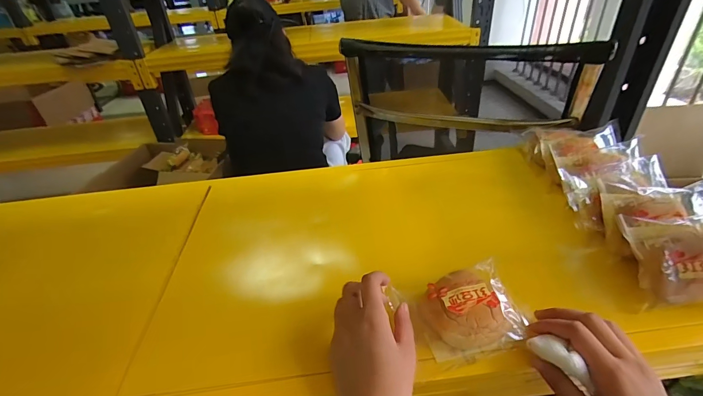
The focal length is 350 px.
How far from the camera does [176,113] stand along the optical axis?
1686 mm

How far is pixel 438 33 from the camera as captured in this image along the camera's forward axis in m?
1.527

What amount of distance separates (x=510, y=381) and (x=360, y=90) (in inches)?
22.85

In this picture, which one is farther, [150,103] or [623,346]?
[150,103]

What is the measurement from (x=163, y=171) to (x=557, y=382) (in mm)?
1440

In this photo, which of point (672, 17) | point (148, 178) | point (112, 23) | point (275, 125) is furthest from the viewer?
point (148, 178)

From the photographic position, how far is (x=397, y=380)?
28.8 cm

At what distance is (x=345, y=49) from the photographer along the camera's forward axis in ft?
2.209

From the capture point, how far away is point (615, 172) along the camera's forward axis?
0.455 m

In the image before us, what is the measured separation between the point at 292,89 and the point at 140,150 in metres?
0.807

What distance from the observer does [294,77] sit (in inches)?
39.69

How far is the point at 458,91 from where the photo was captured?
1.652 meters

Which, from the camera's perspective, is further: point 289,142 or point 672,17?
point 289,142

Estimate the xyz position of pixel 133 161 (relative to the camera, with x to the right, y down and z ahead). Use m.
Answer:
(-0.881, -0.148, 1.428)

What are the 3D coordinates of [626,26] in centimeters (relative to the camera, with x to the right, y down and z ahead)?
(40.5, -25.2, 52.2)

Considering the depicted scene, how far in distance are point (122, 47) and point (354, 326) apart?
4.863ft

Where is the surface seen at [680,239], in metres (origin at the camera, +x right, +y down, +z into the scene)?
(0.325, 0.041, 0.350)

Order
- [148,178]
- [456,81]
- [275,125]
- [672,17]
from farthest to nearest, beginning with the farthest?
[456,81] → [148,178] → [275,125] → [672,17]

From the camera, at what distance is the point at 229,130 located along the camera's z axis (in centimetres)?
101.9

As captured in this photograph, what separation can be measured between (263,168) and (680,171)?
1803 mm

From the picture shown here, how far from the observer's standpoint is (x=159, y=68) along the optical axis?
1.575 meters

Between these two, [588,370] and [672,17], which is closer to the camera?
[588,370]

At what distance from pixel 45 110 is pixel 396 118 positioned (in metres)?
2.509
